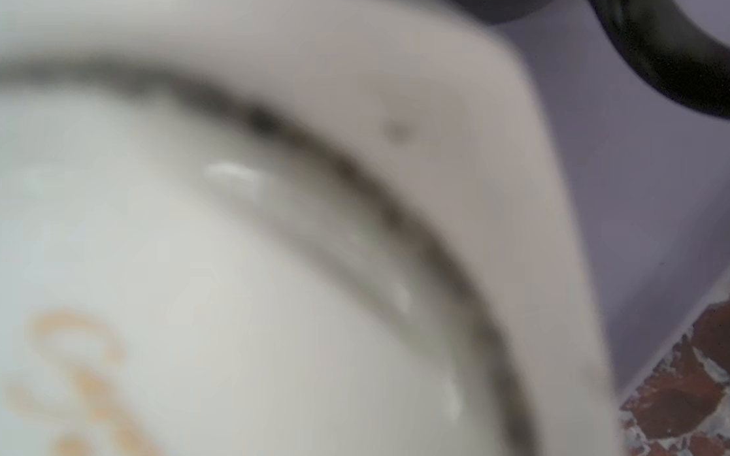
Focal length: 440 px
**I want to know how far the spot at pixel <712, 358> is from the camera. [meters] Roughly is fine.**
0.14 meters

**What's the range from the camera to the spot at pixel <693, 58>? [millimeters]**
92 millimeters

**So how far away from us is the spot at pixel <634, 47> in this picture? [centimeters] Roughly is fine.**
10 centimeters

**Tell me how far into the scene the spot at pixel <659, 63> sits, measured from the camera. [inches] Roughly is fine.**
4 inches

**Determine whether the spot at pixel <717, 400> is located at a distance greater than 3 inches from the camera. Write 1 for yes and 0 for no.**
1

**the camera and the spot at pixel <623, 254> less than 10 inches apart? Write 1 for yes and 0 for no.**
1

